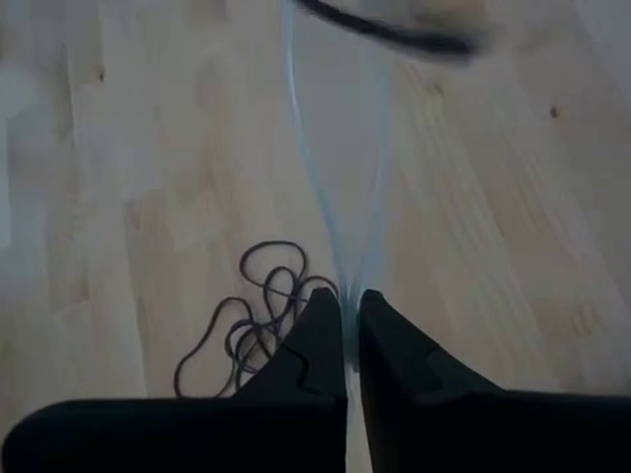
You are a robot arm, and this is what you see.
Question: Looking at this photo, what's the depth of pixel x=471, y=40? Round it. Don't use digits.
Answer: twenty-eight centimetres

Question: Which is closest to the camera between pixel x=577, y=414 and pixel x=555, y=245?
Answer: pixel x=577, y=414

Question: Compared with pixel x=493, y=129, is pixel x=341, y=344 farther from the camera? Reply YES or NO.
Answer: NO

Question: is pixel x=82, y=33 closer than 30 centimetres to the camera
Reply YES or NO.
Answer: NO

